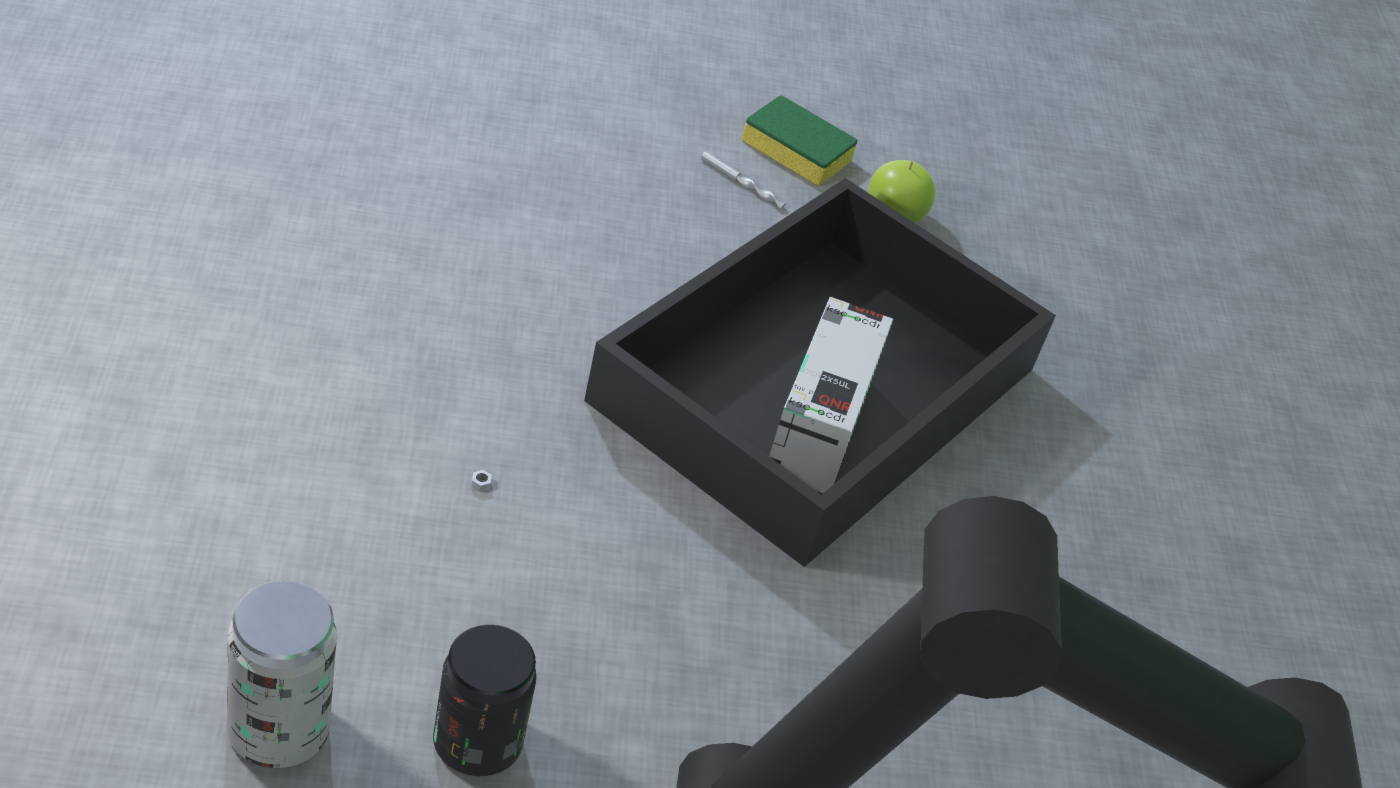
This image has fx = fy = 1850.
- What's the z-distance of the box seen at 829,393 from the camera in feet?
= 5.4
- What's the z-distance of the sponge seen at 799,140 from the camera in feet?
= 6.5
- What's the z-distance of the jar seen at 280,674 from the camera in feet?
= 4.2
- Please estimate the real-world length of the sponge seen at 799,140, taking its longest visible dimension. Give it in feet.
= 0.4
- Quick check: the jar seen at 280,674 wider than 0.1 ft? Write 1 for yes and 0 for no.
= 1
- Distance between the sponge seen at 799,140 and the jar seen at 280,674 please
Give it in feet.
= 3.1
